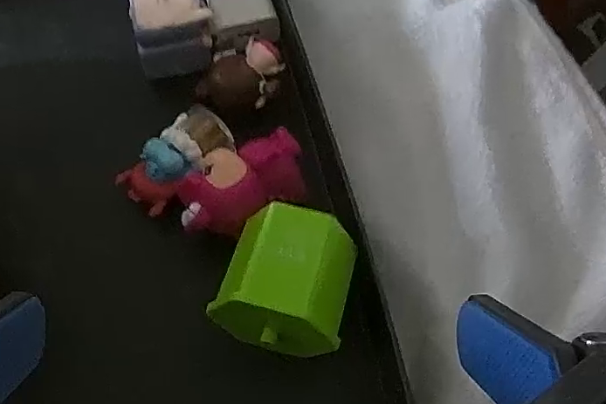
**Question:** With the gripper camera fixed, should the black tray at pixel (72, 263) be shifted right or left to centre it horizontally? Format: JSON
**Answer:** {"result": "right"}

**Question:** The green block at pixel (286, 282) stays put; if you carried the black tray at pixel (72, 263) there, would you move it right or left across the image? Format: JSON
**Answer:** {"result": "right"}

**Question:** With the gripper camera view in mind, would the green block at pixel (286, 282) be narrower than 0.02 m? Format: JSON
**Answer:** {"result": false}

